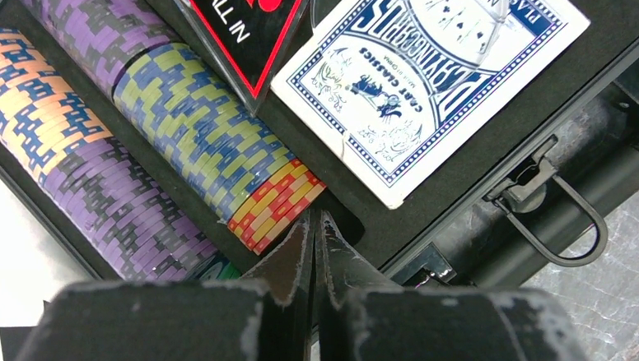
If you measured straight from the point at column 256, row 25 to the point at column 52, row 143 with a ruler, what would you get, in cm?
Somewhere around 9.4 centimeters.

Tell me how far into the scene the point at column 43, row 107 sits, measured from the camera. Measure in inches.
It's about 5.6 inches away.

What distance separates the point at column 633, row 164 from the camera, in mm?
Roughly 147 millimeters from the viewpoint.

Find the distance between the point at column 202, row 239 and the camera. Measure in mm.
Looks like 148 millimeters.

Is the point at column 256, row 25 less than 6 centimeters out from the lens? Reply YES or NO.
NO

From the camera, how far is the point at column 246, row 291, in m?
0.034 meters.

